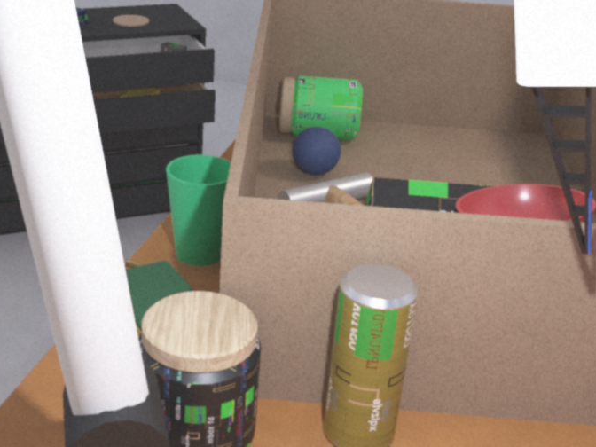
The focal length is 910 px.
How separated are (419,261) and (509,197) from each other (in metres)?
0.23

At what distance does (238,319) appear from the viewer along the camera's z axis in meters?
0.63

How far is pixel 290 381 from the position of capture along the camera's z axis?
2.300ft

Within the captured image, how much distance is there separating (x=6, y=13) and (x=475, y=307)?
0.41 m

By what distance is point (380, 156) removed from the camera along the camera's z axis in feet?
3.71

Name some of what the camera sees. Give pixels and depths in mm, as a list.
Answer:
- cup (198, 207): 837 mm
- ball (316, 151): 1033 mm
- jar (321, 105): 1118 mm

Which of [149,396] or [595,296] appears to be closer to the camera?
[149,396]

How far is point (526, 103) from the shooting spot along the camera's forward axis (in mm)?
1215

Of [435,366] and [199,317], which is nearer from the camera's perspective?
[199,317]

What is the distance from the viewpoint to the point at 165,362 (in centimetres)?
59.6

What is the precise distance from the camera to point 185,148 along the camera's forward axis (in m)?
2.63

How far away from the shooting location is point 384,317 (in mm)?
602

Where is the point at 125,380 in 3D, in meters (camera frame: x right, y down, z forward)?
(-0.094, 0.086, 0.492)

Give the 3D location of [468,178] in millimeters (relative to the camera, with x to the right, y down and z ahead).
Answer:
(203, -53, 1092)

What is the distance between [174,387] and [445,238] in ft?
0.70

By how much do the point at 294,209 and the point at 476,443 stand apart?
0.744ft

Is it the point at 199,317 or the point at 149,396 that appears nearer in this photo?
the point at 149,396

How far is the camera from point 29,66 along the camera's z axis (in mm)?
394
